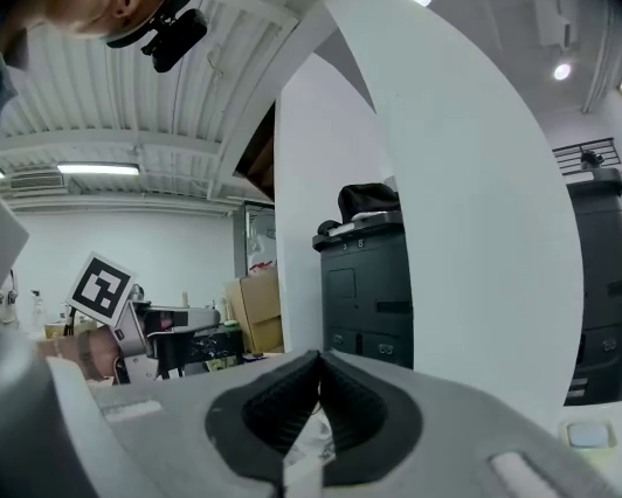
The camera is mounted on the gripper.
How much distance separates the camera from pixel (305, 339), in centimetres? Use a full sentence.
From the viewpoint of this photo, pixel (305, 339) is 95 cm away.
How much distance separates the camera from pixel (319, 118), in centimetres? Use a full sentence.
The distance from the camera to pixel (319, 118) is 146 cm.
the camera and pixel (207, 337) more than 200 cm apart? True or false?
False
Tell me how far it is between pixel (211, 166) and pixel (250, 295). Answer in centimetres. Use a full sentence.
Pixel (250, 295) lies at a distance from pixel (211, 166) of about 253 cm.
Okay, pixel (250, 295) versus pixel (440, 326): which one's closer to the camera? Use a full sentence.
Of pixel (440, 326) and pixel (250, 295), the one nearer the lens is pixel (440, 326).
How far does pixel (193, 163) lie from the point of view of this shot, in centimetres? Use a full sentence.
In camera coordinates, pixel (193, 163) has a depth of 231 cm.
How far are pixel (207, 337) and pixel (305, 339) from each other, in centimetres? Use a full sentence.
From pixel (207, 337) to pixel (305, 339) it is 56 cm.
